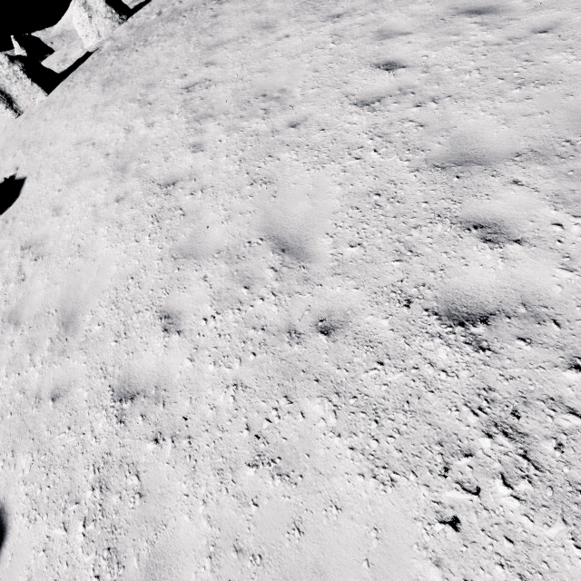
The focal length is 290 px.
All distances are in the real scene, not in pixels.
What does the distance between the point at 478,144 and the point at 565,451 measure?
3.56m

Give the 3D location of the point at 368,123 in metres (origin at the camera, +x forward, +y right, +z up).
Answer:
(4.77, 1.27, 2.73)

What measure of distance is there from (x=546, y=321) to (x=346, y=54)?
21.1ft

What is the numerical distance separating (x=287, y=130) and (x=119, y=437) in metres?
5.57

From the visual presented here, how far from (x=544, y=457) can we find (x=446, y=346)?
1.02 m

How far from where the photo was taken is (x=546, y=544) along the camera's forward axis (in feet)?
6.45

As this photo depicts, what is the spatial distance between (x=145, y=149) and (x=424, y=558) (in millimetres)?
8788

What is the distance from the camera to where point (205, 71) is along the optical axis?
8367 millimetres

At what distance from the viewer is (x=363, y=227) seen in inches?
149

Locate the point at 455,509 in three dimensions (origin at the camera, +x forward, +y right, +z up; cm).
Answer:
(220, 125, -166)

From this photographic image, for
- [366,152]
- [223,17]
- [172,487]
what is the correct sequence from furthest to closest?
1. [223,17]
2. [366,152]
3. [172,487]

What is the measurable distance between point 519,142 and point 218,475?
5.22 metres

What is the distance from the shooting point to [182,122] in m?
7.21

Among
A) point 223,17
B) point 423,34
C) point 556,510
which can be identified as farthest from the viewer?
point 223,17

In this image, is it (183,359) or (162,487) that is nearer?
(162,487)

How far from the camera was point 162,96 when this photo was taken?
8555 mm

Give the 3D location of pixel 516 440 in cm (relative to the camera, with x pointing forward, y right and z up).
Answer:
(227, 176, -117)

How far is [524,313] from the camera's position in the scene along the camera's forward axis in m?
2.67

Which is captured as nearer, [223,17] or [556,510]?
[556,510]

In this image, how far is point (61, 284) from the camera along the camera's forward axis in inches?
224

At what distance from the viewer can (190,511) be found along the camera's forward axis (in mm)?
2859

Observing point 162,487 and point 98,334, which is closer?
point 162,487

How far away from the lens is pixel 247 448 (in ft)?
9.66
